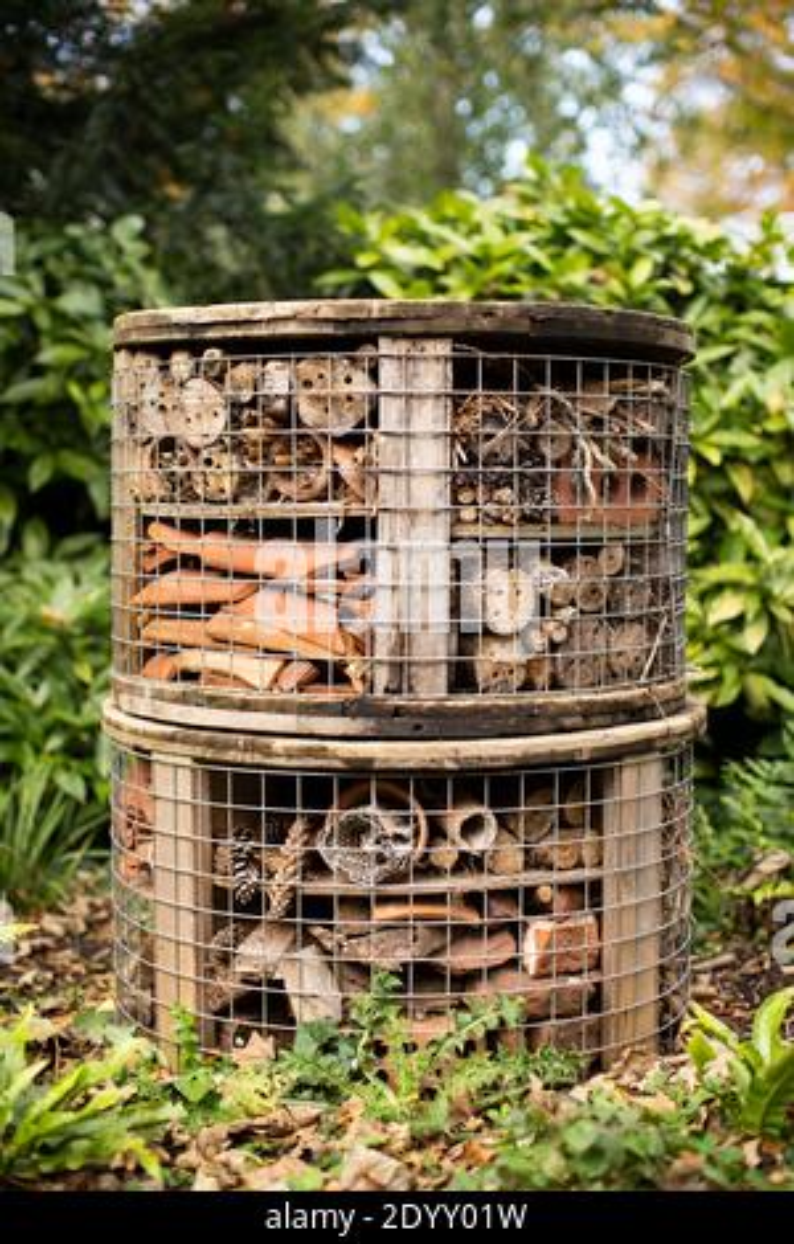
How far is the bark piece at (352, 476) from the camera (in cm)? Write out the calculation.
Edge pixels: (360, 446), (367, 505)
Actual size ≈ 14.6 cm
Size in the image = √((367 − 360)² + (505 − 446)²) = 59 px
Focal length ≈ 1430 px
Depth = focal length × actual size ÷ size in the image = 1430 × 14.6 ÷ 59 = 353.9 cm
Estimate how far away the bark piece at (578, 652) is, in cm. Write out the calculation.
Edge pixels: (582, 616), (582, 689)
Actual size ≈ 18.4 cm
Size in the image = 689 − 616 = 73 px
Depth = focal length × actual size ÷ size in the image = 1430 × 18.4 ÷ 73 = 360.4 cm
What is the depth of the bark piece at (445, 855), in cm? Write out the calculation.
Edge pixels: (441, 837), (441, 873)
Actual size ≈ 8.9 cm
Size in the image = 873 − 837 = 36 px
Depth = focal length × actual size ÷ size in the image = 1430 × 8.9 ÷ 36 = 353.5 cm
